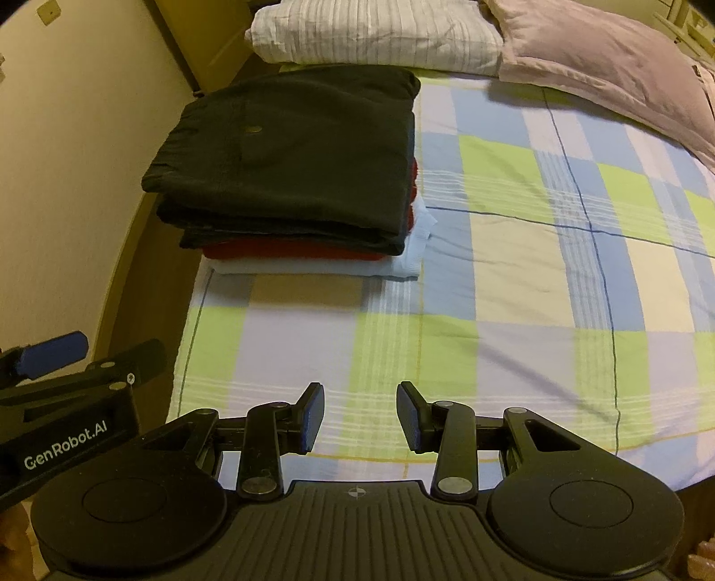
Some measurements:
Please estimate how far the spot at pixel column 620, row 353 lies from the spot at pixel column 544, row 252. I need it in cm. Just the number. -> 16.8
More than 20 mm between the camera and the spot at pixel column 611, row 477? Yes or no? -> Yes.
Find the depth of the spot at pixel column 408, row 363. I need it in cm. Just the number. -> 36.4
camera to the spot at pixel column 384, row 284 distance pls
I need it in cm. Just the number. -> 39.6
